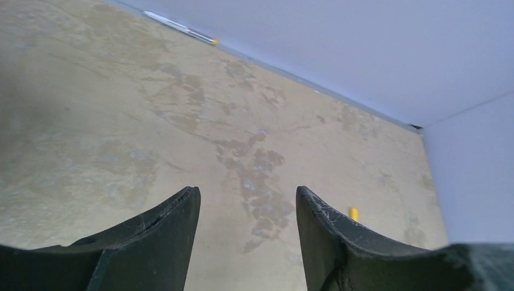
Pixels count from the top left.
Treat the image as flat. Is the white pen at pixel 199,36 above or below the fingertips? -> above
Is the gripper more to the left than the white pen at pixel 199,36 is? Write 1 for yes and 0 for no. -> 0
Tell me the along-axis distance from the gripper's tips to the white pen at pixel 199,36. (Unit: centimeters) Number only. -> 37.5
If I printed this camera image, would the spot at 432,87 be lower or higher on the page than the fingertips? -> higher
